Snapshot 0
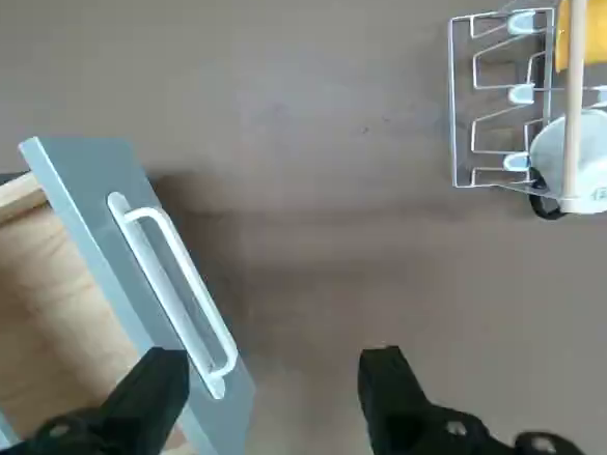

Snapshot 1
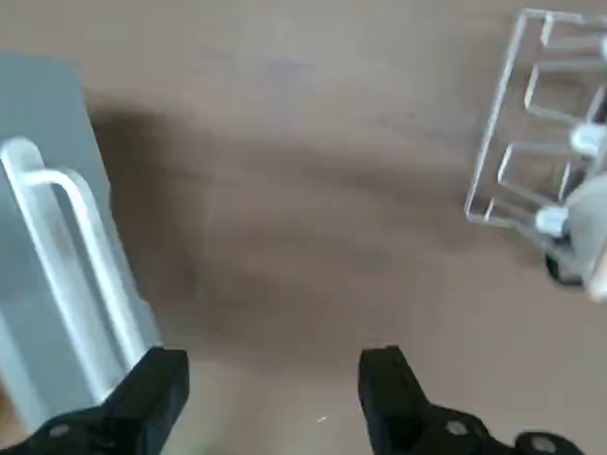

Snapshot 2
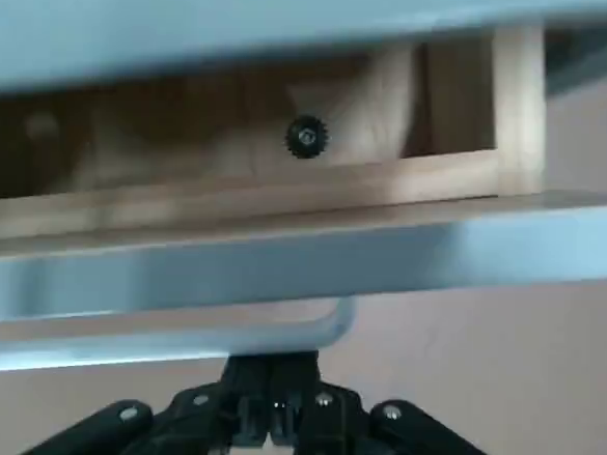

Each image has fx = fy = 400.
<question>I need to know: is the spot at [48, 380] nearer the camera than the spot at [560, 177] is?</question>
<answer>No.</answer>
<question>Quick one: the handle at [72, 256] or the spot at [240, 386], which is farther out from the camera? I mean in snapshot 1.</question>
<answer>The spot at [240, 386].</answer>
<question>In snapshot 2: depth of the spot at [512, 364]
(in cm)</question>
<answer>40.3 cm.</answer>
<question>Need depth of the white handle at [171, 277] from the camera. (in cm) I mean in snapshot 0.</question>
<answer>36.6 cm.</answer>
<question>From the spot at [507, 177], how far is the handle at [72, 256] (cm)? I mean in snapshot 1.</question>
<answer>45.5 cm.</answer>
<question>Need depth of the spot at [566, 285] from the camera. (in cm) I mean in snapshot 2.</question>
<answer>39.0 cm.</answer>
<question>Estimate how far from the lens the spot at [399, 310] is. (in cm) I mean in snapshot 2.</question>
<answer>40.4 cm.</answer>
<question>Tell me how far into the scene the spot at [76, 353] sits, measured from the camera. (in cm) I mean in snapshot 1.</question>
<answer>26.9 cm.</answer>
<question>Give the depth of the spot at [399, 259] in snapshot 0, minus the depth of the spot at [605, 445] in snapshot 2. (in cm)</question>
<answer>19.9 cm.</answer>
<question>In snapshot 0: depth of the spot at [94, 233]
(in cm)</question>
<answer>29.4 cm.</answer>
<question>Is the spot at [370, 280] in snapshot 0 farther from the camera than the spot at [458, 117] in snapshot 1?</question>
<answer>Yes.</answer>
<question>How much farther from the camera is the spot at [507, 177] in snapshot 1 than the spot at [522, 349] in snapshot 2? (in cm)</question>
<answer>7.5 cm.</answer>
